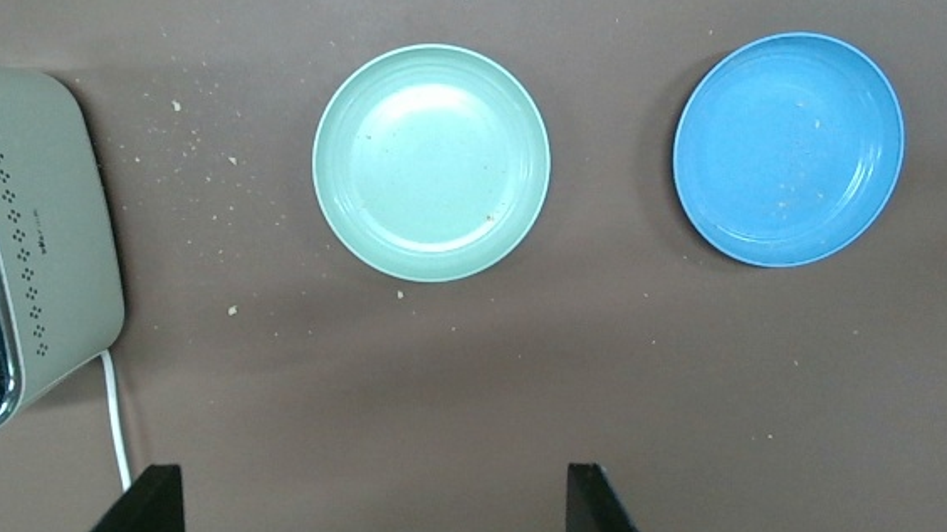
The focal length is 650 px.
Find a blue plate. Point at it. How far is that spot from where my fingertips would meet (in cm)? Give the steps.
Where the fingertips would meet: at (377, 477), depth ≈ 16.4 cm
Blue plate: at (791, 131), depth ≈ 55.6 cm
Forward = object depth - fingertip depth = 55.6 - 16.4 = 39.2 cm
Right of the fingertips ≈ 33.2 cm
Down from the fingertips ≈ -14.9 cm
Distance = √(forward² + right² + down²) = √(39.2² + 33.2² + (-14.9)²) = 53.5 cm
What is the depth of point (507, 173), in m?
0.56
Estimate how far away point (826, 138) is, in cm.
55.7
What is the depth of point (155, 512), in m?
0.13
